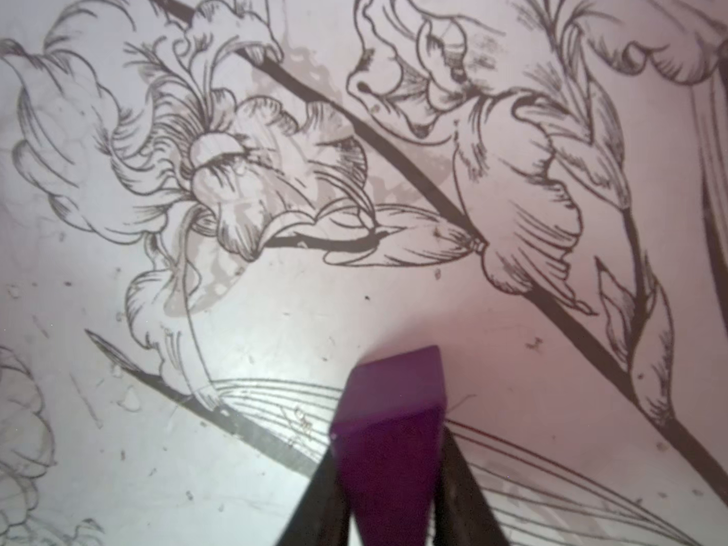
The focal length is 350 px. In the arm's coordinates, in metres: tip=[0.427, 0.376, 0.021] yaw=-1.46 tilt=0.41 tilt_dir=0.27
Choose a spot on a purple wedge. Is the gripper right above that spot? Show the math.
Purple wedge: pixel (392, 398)
Where the gripper would land: (393, 449)
Gap right in the picture ≈ 0.000 m
Gap up in the picture ≈ 0.021 m
Picture right, in the arm's axes = (cos(yaw), sin(yaw)) = (cos(-1.46), sin(-1.46)) = (0.111, -0.994)
Picture up, in the arm's axes = (-sin(yaw), cos(yaw)) = (0.994, 0.111)
Move = gap right · picture right + gap up · picture up = 0.000 · (0.111, -0.994) + 0.021 · (0.994, 0.111) = (0.021, 0.002) m
New position = tip + move = (0.427, 0.376) + (0.021, 0.002) = (0.448, 0.378) m
Distance to move = √(0.021² + 0.002²) = 0.021 m
Lined up (within 0.02 m)? 0.021 ≥ 0.02, so no
